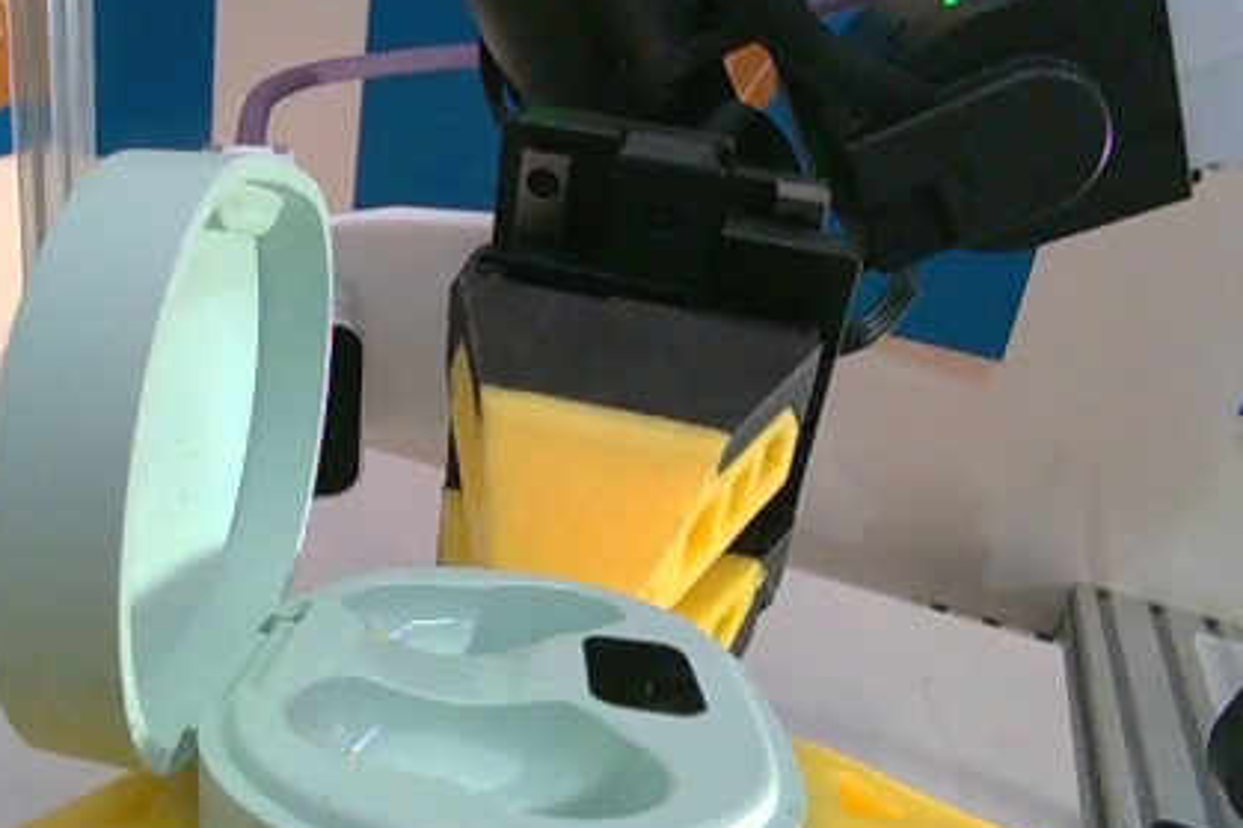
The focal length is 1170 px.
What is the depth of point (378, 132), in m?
0.762
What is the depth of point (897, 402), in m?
0.700
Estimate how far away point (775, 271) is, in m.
0.197
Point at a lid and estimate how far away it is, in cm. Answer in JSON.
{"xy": [182, 511], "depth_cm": 10.6}
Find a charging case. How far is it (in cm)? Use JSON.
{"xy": [505, 805], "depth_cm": 7.0}
